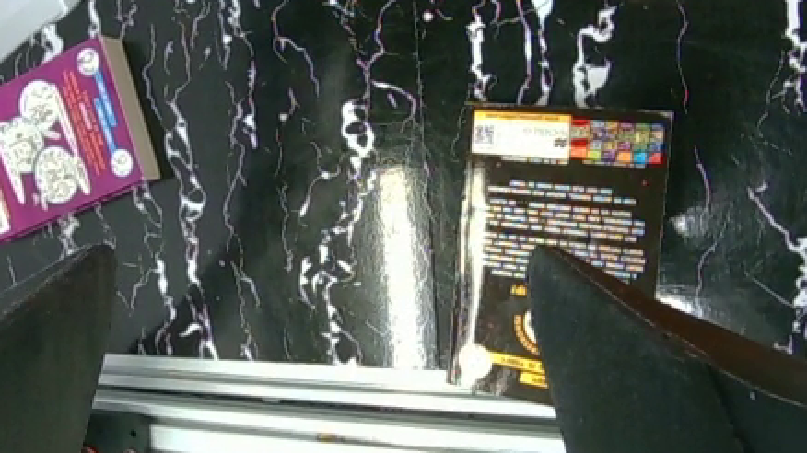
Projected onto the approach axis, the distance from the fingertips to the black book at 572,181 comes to 211 millimeters.
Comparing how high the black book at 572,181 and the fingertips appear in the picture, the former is higher.
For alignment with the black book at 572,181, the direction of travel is right.
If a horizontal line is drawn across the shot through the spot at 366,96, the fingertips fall below it.
